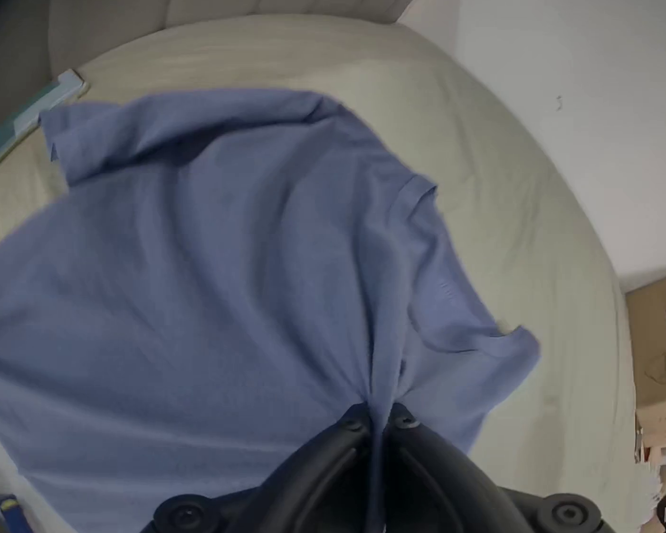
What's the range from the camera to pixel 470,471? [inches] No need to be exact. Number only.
2
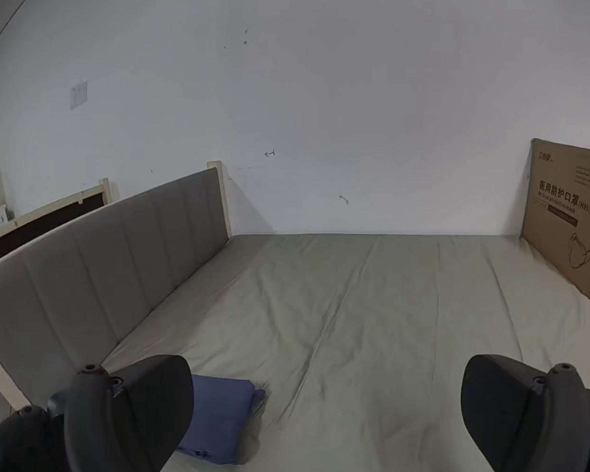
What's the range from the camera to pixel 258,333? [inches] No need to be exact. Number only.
26
